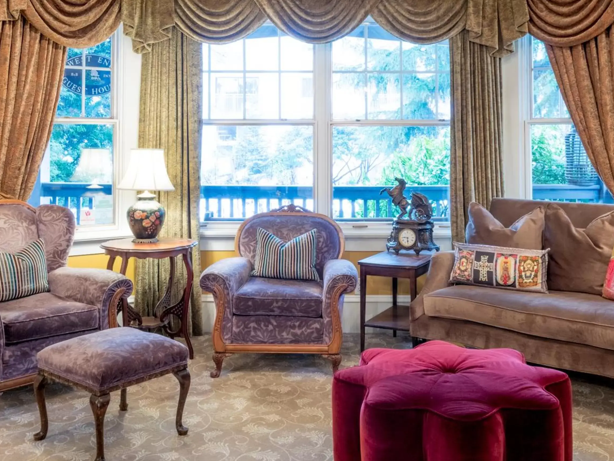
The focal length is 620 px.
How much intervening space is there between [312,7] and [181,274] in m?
2.15

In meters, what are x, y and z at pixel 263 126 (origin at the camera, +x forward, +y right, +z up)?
(4.73, -0.33, 0.80)

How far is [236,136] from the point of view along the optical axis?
475cm

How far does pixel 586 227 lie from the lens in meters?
3.58

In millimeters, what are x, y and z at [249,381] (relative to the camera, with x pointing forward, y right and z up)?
(3579, -330, -870)

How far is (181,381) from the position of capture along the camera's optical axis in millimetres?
2807

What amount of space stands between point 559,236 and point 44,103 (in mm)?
3445

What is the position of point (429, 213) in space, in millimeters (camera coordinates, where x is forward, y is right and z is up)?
(4217, 844, 116)

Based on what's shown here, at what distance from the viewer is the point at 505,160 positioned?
4526mm

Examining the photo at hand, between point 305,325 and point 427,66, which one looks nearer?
point 305,325

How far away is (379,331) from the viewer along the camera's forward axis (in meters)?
4.61

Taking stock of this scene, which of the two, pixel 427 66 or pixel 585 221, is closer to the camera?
pixel 585 221

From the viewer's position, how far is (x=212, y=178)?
4783mm

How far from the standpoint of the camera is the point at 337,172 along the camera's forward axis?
474 cm

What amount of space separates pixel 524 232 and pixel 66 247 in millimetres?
2781

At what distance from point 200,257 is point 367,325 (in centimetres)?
141

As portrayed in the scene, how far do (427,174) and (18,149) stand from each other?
2.89 m

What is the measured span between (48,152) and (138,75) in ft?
2.82

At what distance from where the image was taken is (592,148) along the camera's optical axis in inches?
163

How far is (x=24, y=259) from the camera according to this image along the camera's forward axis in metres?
3.54

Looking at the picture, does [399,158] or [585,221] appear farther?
[399,158]
